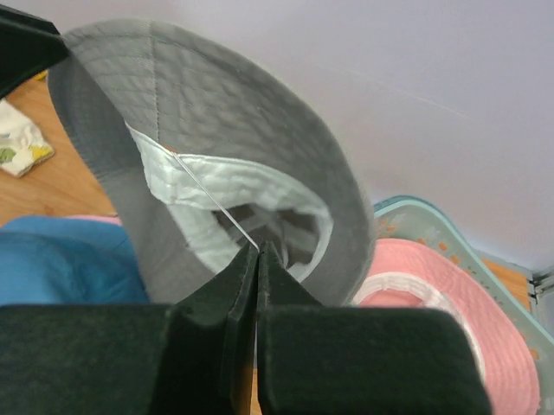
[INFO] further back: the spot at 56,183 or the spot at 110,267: the spot at 56,183
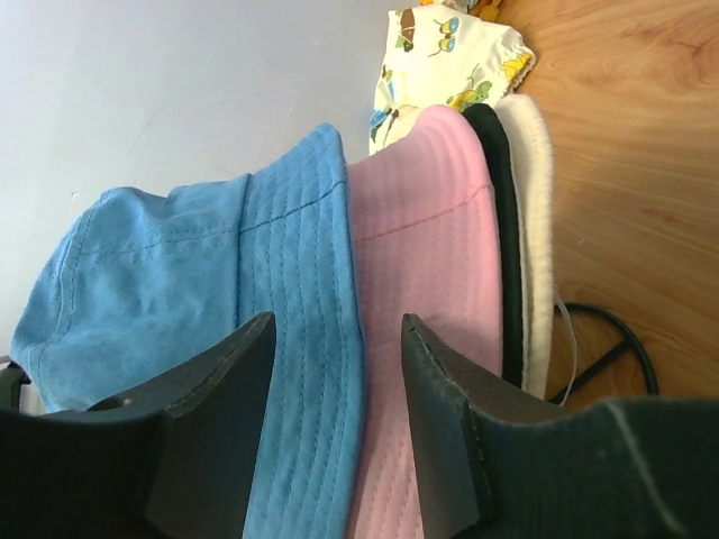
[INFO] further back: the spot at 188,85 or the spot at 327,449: the spot at 188,85
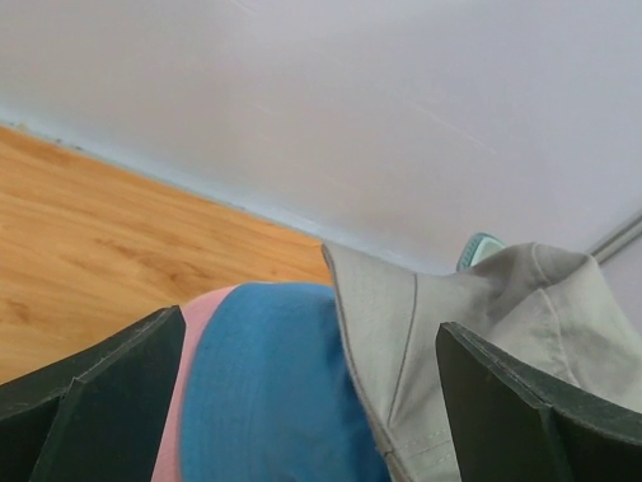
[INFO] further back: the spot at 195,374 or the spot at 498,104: the spot at 498,104
